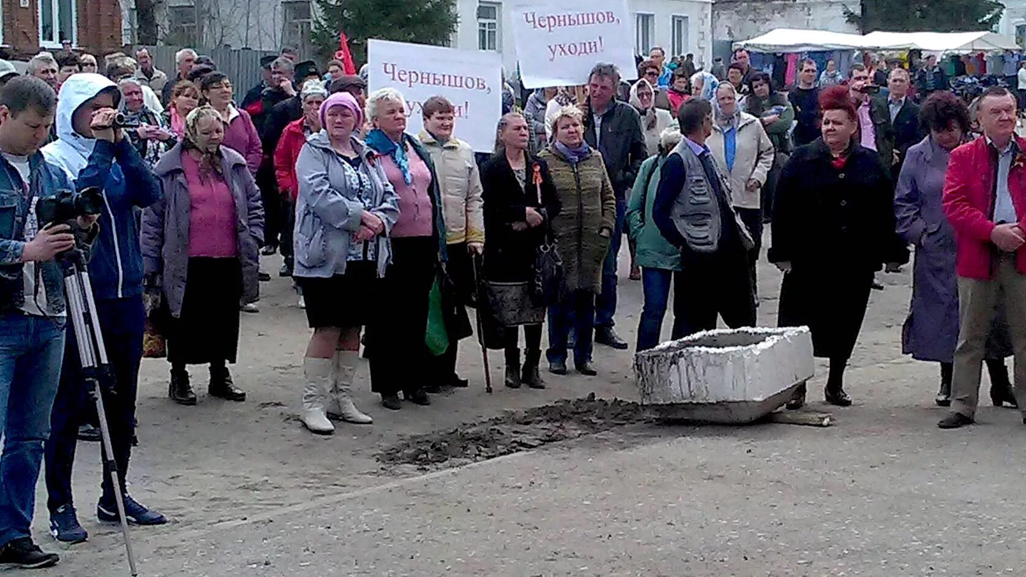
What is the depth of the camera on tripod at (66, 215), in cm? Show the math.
Edges: (35, 206), (104, 206)
True size ≈ 28.5 cm
Apparent size = 104 − 35 = 69 px
Focal length ≈ 1680 px
Distance from the camera = focal length × true size ÷ apparent size = 1680 × 28.5 ÷ 69 = 693.9 cm
